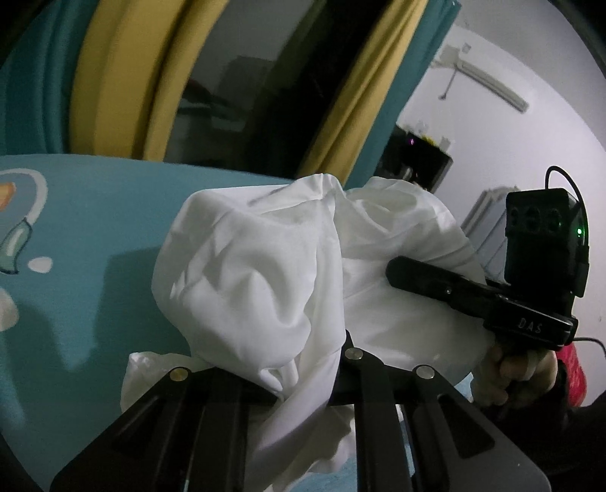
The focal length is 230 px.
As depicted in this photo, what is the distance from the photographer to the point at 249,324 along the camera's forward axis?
7.0 centimetres

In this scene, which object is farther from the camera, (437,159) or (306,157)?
(437,159)

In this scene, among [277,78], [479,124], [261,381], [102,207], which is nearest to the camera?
[261,381]

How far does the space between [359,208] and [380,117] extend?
109.8 cm

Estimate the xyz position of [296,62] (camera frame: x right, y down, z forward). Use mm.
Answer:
(-20, -923, 899)

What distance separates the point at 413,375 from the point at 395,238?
0.351 ft

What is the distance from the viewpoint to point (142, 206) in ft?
0.90

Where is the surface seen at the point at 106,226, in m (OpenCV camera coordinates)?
(-0.244, -0.026, 0.218)

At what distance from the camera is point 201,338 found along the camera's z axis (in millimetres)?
71

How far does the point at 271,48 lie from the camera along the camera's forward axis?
799 millimetres

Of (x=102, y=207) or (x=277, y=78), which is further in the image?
(x=277, y=78)

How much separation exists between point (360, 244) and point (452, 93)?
2.35 m

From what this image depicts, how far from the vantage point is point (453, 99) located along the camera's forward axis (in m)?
1.47

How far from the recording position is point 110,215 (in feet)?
0.77

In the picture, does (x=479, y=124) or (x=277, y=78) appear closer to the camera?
(x=277, y=78)

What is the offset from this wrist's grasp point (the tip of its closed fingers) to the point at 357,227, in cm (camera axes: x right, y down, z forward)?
(3.8, -4.8, 2.4)

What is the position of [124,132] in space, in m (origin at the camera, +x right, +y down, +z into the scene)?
(-0.366, -0.239, 0.337)

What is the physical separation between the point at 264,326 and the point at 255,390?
0.076 ft

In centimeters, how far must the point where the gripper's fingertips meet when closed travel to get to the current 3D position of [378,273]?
6.2

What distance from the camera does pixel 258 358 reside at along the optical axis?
0.213 feet

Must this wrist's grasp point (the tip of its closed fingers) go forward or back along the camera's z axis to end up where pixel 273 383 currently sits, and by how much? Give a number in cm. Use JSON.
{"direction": "back", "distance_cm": 6.5}

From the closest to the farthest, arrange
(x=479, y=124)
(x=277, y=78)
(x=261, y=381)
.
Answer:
1. (x=261, y=381)
2. (x=277, y=78)
3. (x=479, y=124)

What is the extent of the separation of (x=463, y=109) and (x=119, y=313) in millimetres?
2453

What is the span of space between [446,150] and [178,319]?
6.843 ft

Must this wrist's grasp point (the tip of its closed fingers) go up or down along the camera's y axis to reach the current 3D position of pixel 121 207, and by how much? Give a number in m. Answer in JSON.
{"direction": "up", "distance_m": 0.091}

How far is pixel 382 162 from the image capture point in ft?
5.38

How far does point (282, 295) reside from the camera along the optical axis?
80 millimetres
